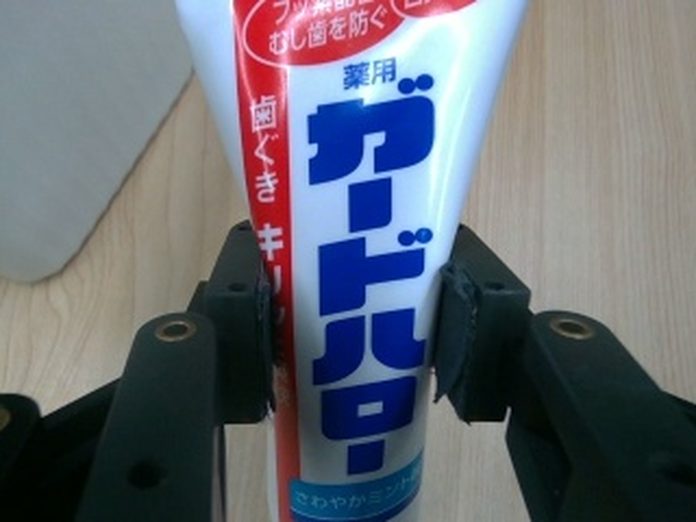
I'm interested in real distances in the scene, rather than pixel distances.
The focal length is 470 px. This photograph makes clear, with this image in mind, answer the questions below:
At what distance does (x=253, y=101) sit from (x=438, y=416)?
0.14 metres

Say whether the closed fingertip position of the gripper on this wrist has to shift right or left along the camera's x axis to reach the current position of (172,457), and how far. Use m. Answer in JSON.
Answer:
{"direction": "left", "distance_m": 0.021}

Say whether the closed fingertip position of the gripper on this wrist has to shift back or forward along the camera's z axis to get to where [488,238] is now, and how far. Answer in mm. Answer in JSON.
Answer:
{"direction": "forward", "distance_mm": 85}

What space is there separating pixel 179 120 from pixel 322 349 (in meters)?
0.17

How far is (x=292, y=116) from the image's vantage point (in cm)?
7.7

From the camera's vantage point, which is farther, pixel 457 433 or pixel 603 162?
pixel 603 162

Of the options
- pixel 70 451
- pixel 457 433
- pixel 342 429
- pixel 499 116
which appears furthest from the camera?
pixel 499 116

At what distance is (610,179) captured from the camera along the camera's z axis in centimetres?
20.7

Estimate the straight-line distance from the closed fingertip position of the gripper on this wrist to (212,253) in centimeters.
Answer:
10.4

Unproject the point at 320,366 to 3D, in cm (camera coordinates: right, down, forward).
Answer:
(-0.5, 2.0, 9.1)

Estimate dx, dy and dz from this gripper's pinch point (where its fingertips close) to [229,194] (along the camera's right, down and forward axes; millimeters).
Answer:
(-55, -36, 94)

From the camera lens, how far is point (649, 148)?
0.698 feet

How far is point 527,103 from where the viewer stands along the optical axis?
222 mm

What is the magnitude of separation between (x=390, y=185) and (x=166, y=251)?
0.14 meters

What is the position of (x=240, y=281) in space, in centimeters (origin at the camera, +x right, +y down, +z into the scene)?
(-1.9, 0.4, 8.1)

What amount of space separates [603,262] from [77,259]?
0.22 m

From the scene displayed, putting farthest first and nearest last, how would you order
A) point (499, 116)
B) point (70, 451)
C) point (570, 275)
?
point (499, 116), point (570, 275), point (70, 451)

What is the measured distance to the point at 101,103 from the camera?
17.4 cm

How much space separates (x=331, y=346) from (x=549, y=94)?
18.9cm

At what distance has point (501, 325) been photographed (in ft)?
0.27

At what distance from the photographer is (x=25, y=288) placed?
0.19m

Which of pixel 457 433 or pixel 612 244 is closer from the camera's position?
pixel 457 433

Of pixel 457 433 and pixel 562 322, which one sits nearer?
pixel 562 322

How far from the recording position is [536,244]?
0.20 metres

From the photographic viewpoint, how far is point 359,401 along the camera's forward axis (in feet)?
0.31

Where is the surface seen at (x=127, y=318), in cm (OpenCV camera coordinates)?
(-9.1, 2.4, 18.7)

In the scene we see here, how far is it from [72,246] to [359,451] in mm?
158
